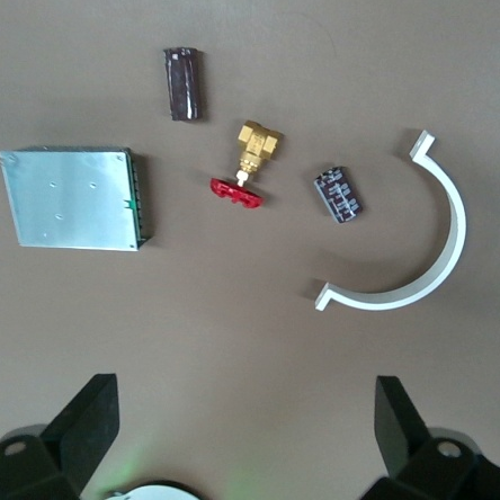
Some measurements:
| width (the dark electrolytic capacitor located at [181, 60]) | 1 inch |
| the brass valve camera range | 16 inches |
| Euclidean the dark electrolytic capacitor located at [181, 60]–the brass valve located at [259, 142] | 4 inches |
